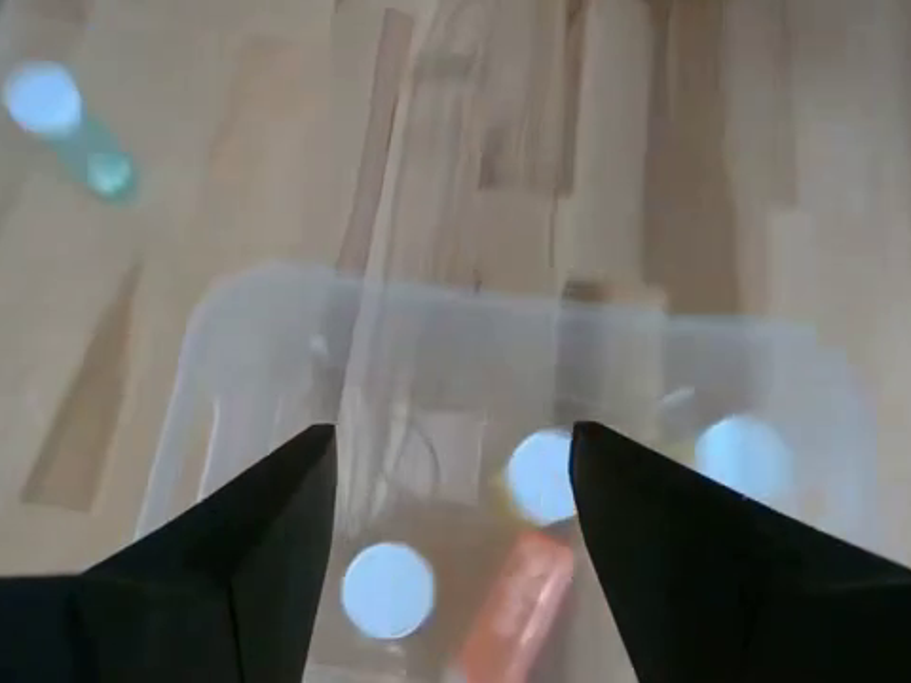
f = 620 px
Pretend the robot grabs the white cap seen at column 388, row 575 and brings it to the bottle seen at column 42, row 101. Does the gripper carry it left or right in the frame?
left
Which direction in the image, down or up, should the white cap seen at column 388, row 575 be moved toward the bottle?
up
